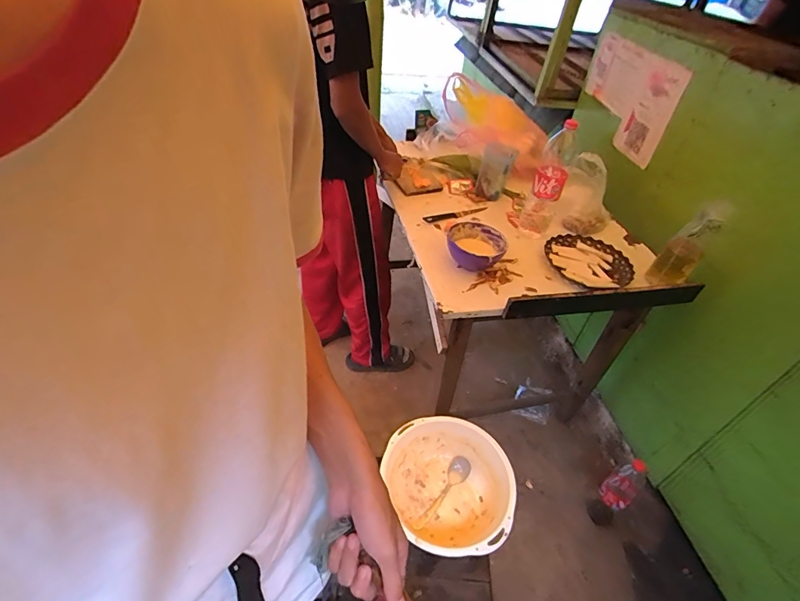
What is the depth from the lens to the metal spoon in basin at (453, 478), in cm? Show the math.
Edges: (461, 455), (419, 529)
Real size parallel to the image plane ≈ 17.1 cm
Size in pixels = √((461 - 419)² + (529 - 455)²) = 85 px
Focal length ≈ 420 px
Depth = focal length × real size / size in pixels = 420 × 17.1 / 85 = 84.5 cm
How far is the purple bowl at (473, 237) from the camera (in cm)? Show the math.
Edges: (447, 246), (507, 246)
Real size parallel to the image plane ≈ 15.4 cm
Size in pixels = 507 - 447 = 60 px
Depth = focal length × real size / size in pixels = 420 × 15.4 / 60 = 107.8 cm
